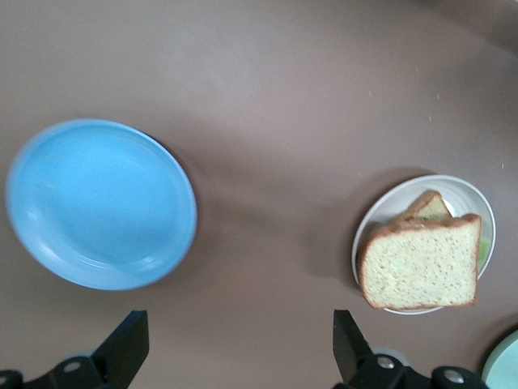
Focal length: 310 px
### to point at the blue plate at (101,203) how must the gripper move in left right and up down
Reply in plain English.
Needs 0.18m left and 0.04m up to point at the blue plate at (101,203).

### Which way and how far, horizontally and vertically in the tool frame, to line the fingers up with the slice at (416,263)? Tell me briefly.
Go 0.21m right and 0.05m down.

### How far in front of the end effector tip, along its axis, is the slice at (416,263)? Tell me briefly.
It's 0.25m.

